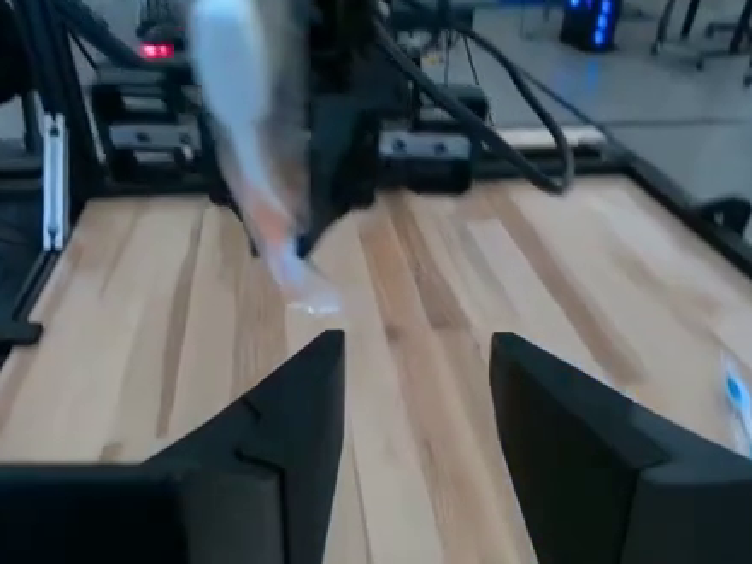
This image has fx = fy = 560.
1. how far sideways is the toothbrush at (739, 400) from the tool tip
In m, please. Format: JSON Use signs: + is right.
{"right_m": 0.286}
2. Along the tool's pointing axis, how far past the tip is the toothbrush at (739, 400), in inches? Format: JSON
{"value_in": 10.9}
